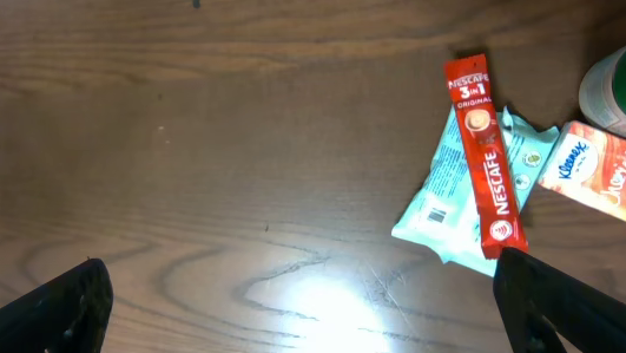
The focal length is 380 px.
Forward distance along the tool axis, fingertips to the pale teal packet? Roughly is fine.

Around 18 cm

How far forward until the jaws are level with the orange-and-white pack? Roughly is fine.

Around 17 cm

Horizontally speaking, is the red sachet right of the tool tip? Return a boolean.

True

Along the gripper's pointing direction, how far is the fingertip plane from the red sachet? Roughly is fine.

Around 19 cm

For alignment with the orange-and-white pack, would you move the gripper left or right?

Right

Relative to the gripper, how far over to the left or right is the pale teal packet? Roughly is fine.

Right by 12 cm

